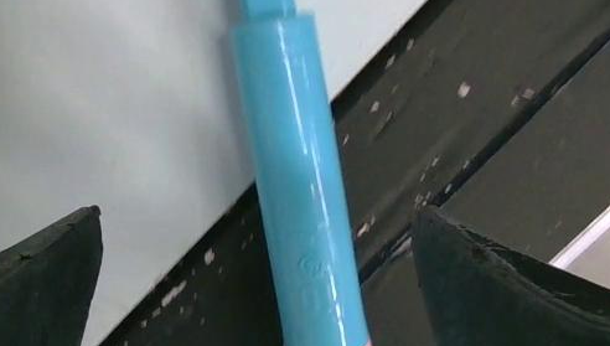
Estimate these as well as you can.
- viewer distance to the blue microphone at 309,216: 19.8cm.
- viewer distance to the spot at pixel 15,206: 21.8cm.
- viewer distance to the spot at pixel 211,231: 23.3cm.
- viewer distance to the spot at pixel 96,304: 23.5cm.
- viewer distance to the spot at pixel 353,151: 22.9cm.
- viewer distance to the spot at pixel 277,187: 19.7cm.
